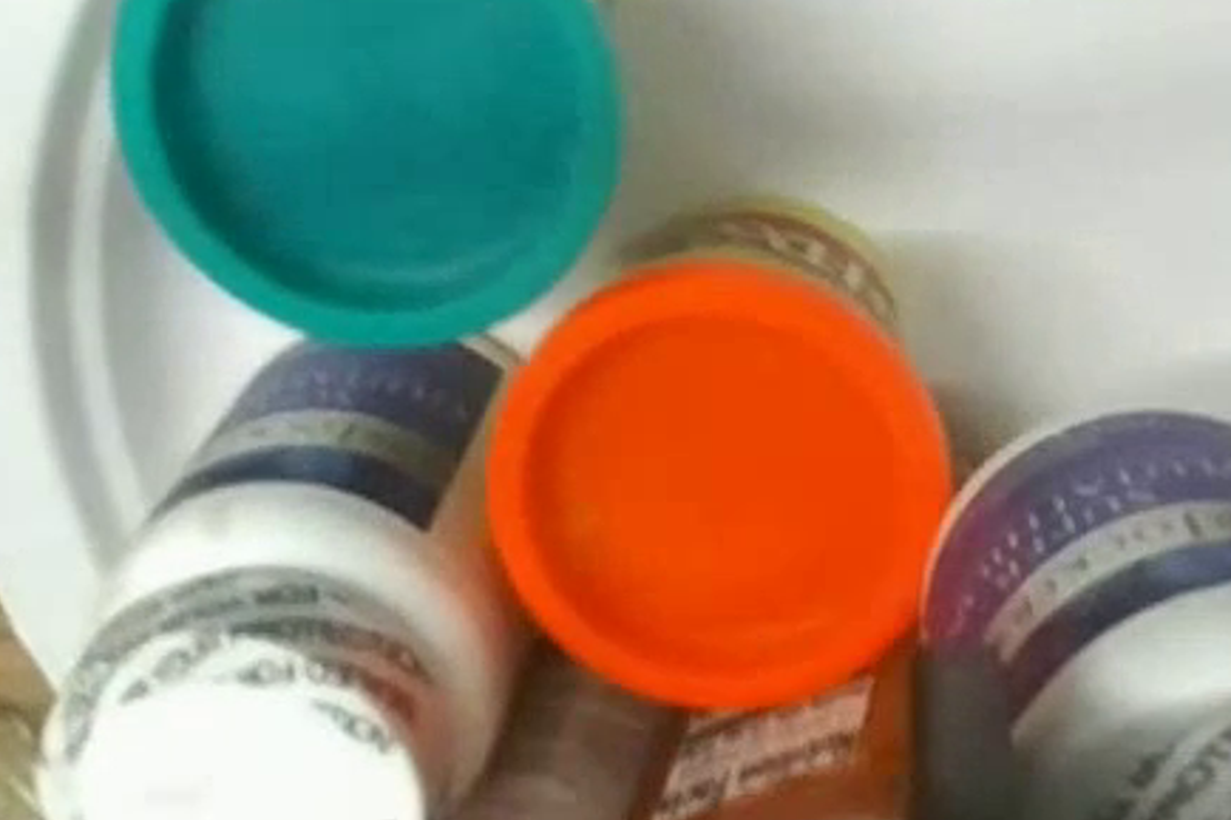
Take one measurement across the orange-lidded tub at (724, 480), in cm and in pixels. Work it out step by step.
Actual span ≈ 5.2 cm
Edges: (649, 701), (777, 269)
Apparent span = √((777 - 649)² + (701 - 269)²) = 451 px
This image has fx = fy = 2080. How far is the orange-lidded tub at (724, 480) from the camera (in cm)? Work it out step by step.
Distance from the camera = focal length × actual span / apparent span = 2080 × 5.2 / 451 = 24.0 cm
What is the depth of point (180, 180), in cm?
21.1
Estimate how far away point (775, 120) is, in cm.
26.4
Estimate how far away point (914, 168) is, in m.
0.27
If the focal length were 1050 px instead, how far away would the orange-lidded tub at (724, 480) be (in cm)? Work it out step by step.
Distance from the camera = focal length × actual span / apparent span = 1050 × 5.2 / 451 = 12.1 cm
